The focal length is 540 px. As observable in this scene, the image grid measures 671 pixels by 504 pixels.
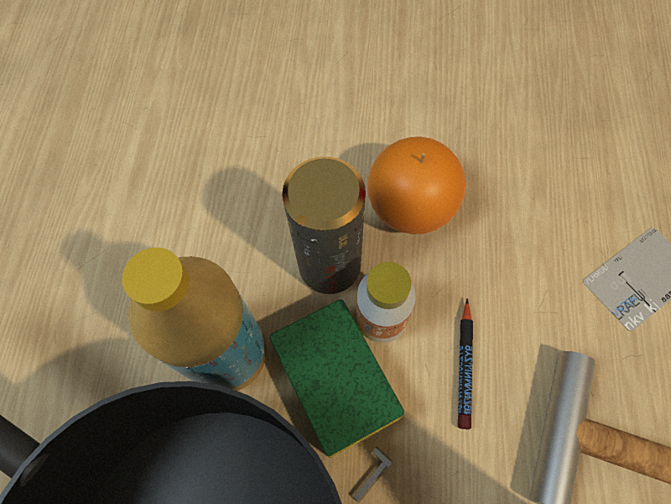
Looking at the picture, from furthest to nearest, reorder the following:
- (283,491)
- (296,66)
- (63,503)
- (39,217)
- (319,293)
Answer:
1. (296,66)
2. (39,217)
3. (319,293)
4. (283,491)
5. (63,503)

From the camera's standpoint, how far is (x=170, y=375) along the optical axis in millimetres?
429

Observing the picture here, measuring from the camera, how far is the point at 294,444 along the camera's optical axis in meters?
0.403

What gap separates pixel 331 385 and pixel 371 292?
0.260 feet

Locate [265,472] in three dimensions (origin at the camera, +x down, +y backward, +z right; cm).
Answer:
(16.2, -39.6, -5.2)

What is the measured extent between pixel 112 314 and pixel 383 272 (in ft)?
0.777

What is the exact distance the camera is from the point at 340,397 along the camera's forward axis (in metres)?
0.386

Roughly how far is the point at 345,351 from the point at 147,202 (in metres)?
0.232

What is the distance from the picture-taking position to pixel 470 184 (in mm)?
490

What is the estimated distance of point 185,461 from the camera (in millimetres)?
400

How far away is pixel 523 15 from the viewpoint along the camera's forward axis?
1.858 ft

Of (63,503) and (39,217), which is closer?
(63,503)

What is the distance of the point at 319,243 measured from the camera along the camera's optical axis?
0.351 metres

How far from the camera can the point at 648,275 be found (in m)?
0.452

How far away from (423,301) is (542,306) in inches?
3.85

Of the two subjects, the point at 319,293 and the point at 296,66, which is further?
the point at 296,66

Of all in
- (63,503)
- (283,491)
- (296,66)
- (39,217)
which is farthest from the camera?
(296,66)

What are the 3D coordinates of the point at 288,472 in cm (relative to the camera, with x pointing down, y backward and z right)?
(16.2, -39.6, -3.4)

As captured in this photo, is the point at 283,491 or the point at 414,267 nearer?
the point at 283,491

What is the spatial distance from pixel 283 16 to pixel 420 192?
28.7 cm

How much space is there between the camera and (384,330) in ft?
1.309

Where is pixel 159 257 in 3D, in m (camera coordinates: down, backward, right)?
(0.003, -0.272, -0.089)

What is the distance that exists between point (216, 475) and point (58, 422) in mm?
133
